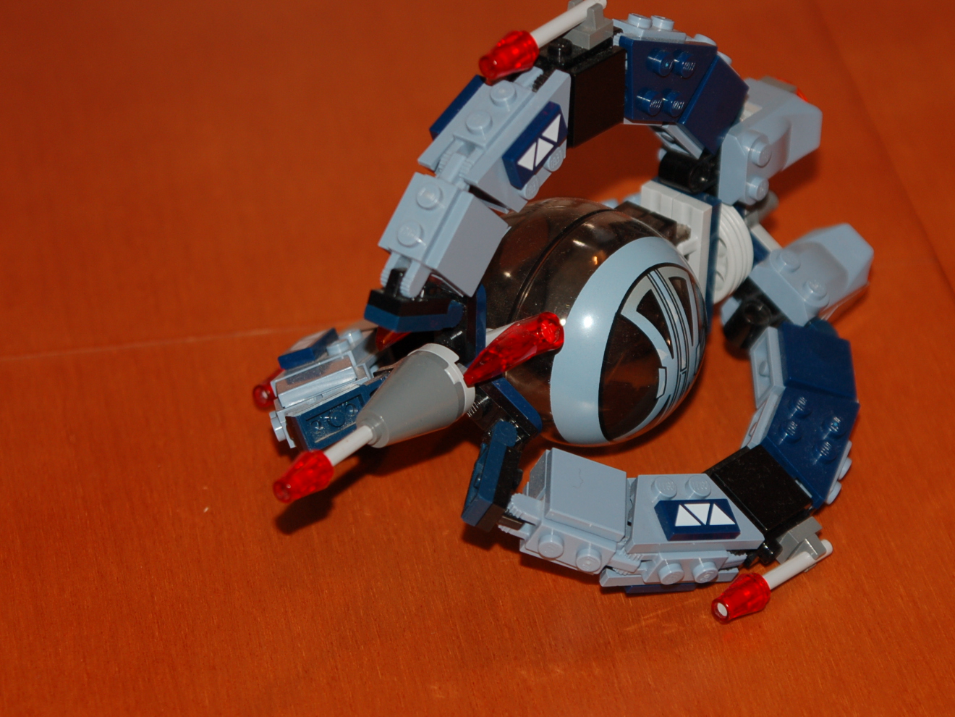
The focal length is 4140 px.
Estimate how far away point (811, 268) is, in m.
0.865
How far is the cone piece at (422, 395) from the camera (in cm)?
81.0
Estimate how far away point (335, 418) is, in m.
0.843
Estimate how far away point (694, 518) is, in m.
0.828
